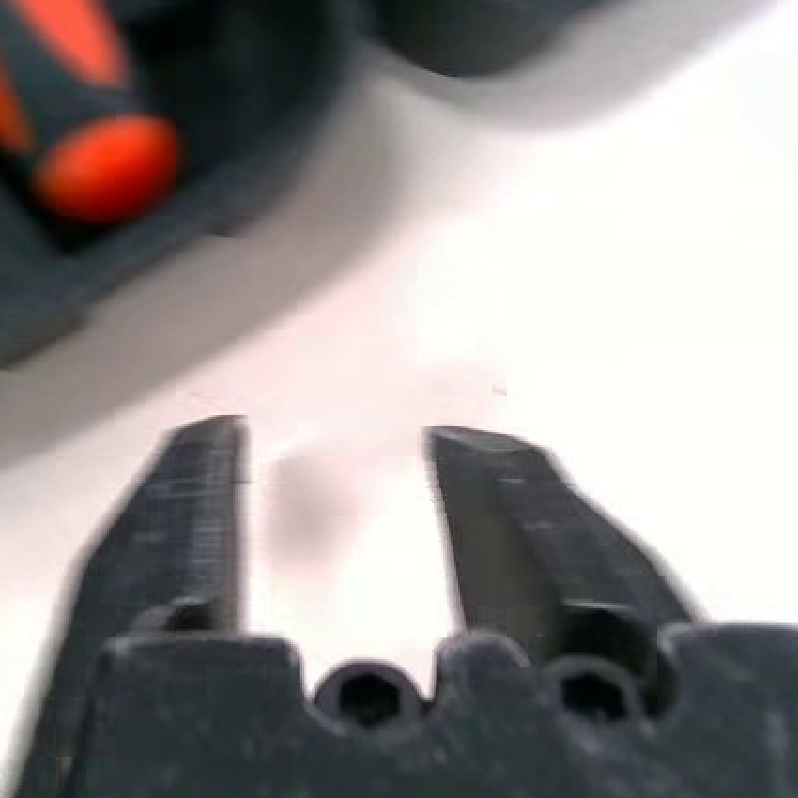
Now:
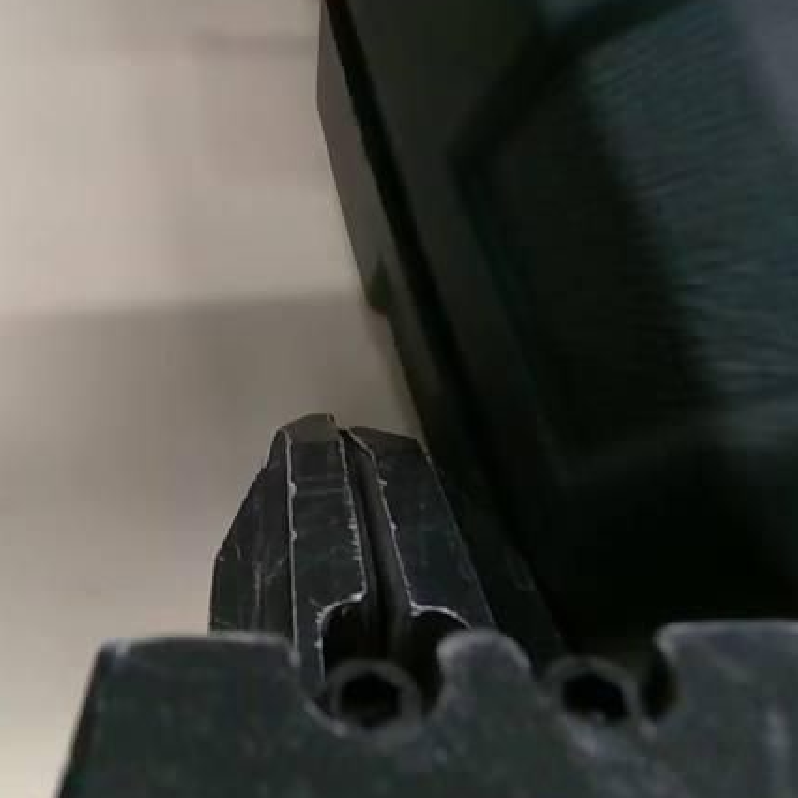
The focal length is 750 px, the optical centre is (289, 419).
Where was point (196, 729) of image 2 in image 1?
on the gripper
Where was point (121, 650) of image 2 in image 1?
on the gripper
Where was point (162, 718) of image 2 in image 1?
on the gripper
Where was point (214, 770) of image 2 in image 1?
on the gripper
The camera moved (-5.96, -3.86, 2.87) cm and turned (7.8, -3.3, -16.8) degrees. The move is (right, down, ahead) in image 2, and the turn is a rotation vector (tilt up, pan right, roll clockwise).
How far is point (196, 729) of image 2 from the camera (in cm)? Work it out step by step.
Match in image 1: it moves with the camera, so can't triangulate
Estimated depth ≈ 5.5 cm
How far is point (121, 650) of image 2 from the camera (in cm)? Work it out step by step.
Match in image 1: it moves with the camera, so can't triangulate
Estimated depth ≈ 6.1 cm
